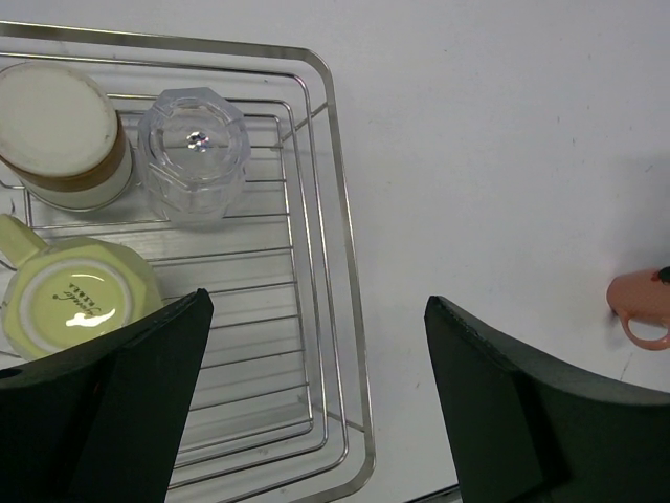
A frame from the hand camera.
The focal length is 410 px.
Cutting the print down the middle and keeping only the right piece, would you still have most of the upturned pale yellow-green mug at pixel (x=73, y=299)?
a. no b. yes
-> a
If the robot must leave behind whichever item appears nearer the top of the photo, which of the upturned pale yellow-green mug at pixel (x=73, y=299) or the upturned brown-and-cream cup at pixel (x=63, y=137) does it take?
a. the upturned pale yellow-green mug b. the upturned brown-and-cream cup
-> a
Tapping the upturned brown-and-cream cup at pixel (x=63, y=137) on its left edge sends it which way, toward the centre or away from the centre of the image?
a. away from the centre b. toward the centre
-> b
